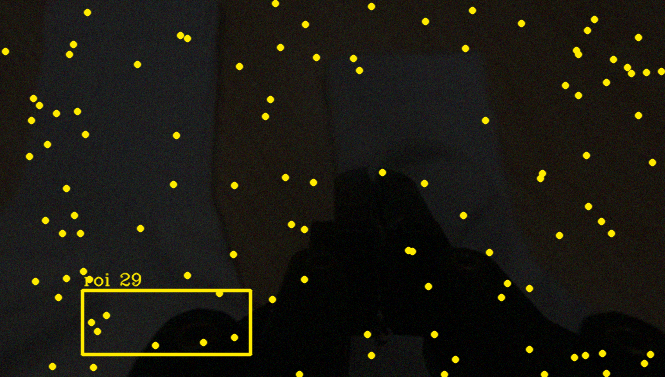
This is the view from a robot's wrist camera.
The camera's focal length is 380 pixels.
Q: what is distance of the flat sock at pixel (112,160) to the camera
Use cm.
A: Close to 14.9cm.
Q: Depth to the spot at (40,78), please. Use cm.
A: Roughly 15.6cm from the viewpoint.
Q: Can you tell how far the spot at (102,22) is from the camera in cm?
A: 15.8cm, roughly.
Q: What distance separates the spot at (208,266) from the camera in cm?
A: I'd estimate 14.0cm.
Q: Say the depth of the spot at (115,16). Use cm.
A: It's 15.9cm away.
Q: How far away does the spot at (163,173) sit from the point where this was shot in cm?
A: I'd estimate 14.8cm.
